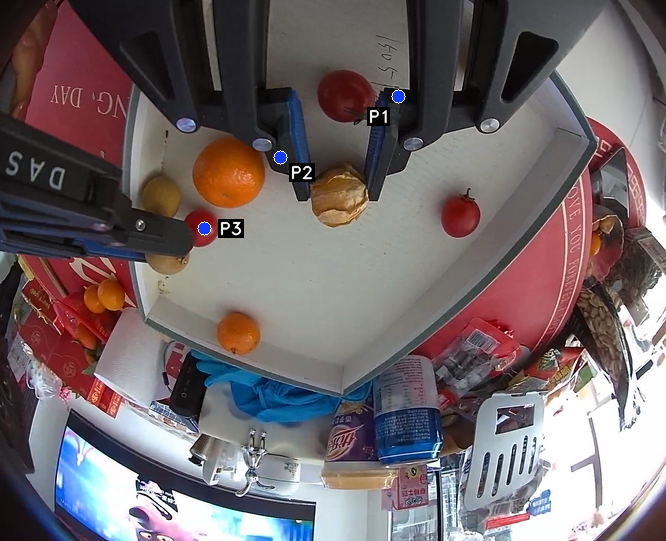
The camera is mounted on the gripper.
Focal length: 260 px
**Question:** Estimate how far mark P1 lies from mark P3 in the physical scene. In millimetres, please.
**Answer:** Measured point to point, mark P3 and mark P1 are 118 mm apart.

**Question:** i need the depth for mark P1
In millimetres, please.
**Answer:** In this image, the depth of mark P1 is roughly 64 mm.

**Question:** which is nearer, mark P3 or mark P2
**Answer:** In the depth comparison of mark P3 and mark P2, the closer one is mark P2.

